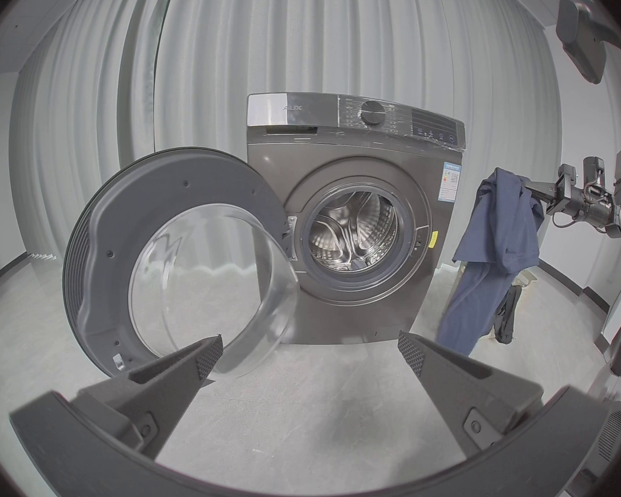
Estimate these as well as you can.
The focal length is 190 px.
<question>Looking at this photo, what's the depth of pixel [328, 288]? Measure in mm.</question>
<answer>Around 584 millimetres.</answer>
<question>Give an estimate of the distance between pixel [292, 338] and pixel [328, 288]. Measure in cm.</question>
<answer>Around 27.4 centimetres.</answer>
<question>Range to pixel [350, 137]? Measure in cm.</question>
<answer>Around 39.2 centimetres.</answer>
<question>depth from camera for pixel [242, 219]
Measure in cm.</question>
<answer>Around 31.8 centimetres.</answer>
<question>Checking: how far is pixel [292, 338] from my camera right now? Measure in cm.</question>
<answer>Around 68.3 centimetres.</answer>
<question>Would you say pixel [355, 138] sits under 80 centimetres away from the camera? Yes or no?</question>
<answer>Yes.</answer>
